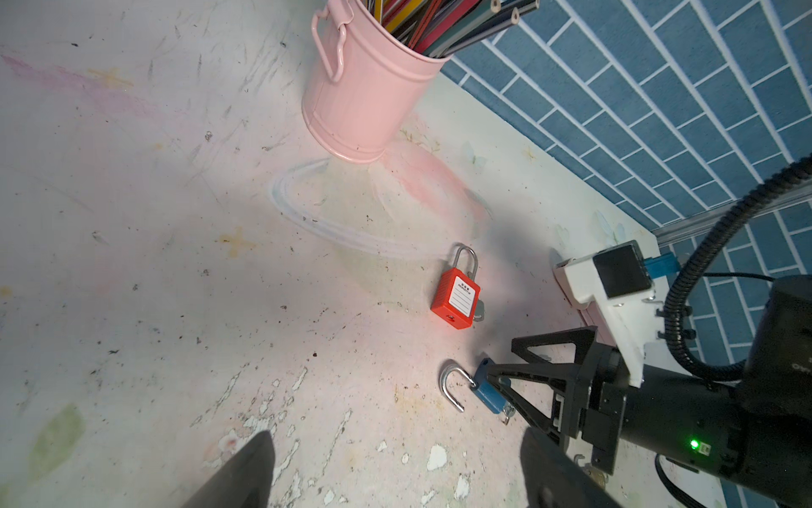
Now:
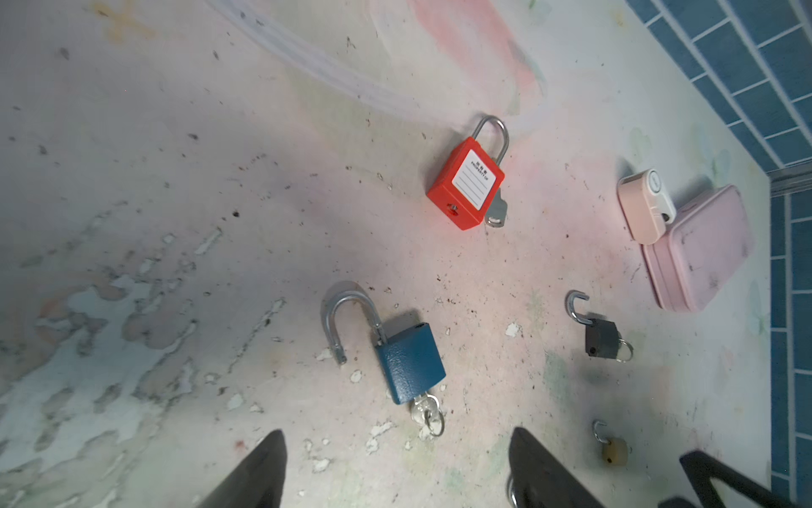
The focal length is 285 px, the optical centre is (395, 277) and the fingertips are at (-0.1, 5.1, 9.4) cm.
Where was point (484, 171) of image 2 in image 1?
[467, 289]
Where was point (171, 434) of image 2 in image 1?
out of view
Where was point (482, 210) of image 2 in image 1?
[470, 316]
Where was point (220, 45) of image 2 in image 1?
[293, 241]
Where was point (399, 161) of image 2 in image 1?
[410, 289]
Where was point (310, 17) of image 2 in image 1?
[343, 209]
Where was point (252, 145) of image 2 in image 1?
[319, 303]
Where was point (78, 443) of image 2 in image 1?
out of view
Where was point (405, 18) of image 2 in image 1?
[399, 193]
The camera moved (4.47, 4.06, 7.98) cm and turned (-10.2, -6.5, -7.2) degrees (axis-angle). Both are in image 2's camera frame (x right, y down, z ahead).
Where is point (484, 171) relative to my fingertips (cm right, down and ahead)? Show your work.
Same point in image 1: (467, 289)
Lens distortion: small, but non-square pixels can throw off triangulation
Depth ≈ 20.0 cm
Right of the camera ≈ 6.3 cm
Down from the camera ≈ -6.9 cm
From the fingertips = (right, down, depth) - fingertips = (6.3, -6.9, 20.0) - (-0.1, 5.1, 9.4) = (6.4, -12.0, 10.6) cm
Would closing now pinch that exact spot? no
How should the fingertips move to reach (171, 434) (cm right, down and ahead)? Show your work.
Same point in image 1: out of view, so can't triangulate
Depth ≈ 13.4 cm
Right of the camera ≈ -10.5 cm
Down from the camera ≈ 6.9 cm
From the fingertips = (right, down, depth) - fingertips = (-10.5, 6.9, 13.4) - (-0.1, 5.1, 9.4) = (-10.4, 1.8, 4.0) cm
Would closing now pinch that exact spot? no
